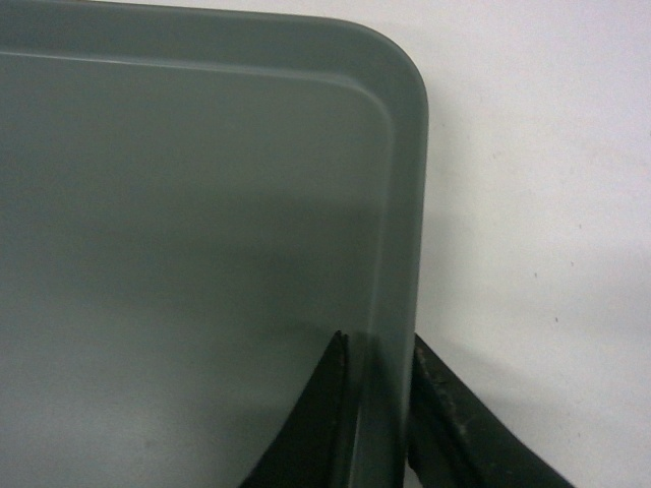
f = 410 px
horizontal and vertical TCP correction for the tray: Left by 46 mm; up by 30 mm
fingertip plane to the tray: 44 mm
